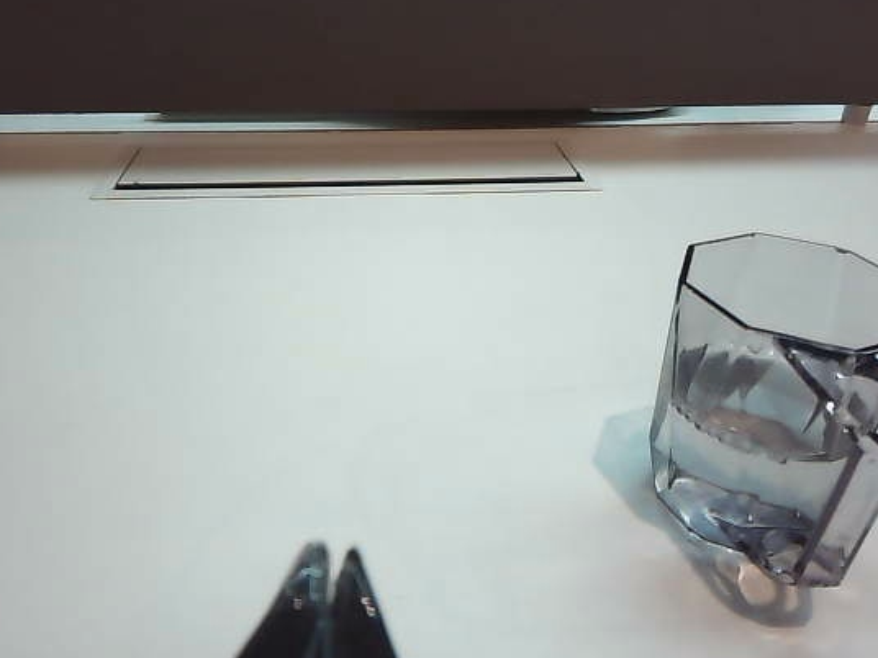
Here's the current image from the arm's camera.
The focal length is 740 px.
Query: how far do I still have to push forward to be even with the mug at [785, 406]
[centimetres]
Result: 12.1 centimetres
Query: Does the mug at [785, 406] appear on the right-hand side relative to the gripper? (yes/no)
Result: yes
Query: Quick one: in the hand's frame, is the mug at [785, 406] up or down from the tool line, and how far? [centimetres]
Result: 6.8 centimetres down
